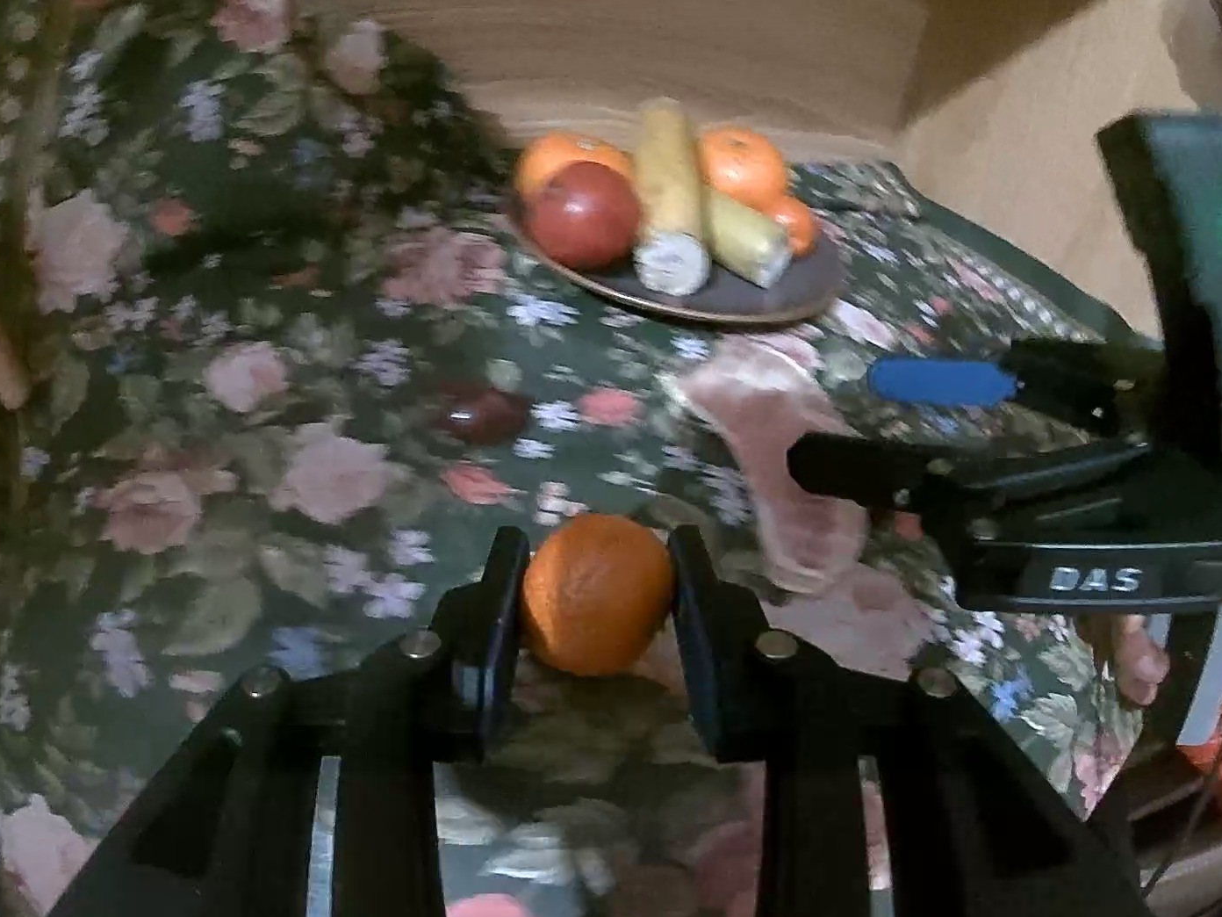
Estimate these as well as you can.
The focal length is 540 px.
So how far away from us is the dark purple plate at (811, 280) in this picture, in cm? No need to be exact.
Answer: about 27 cm
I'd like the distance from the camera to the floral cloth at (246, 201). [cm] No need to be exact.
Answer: about 20 cm
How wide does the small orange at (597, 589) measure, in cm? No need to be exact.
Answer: about 3 cm
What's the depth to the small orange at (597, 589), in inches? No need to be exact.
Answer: about 4 in
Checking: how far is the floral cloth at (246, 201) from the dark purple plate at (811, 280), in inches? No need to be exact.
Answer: about 11 in
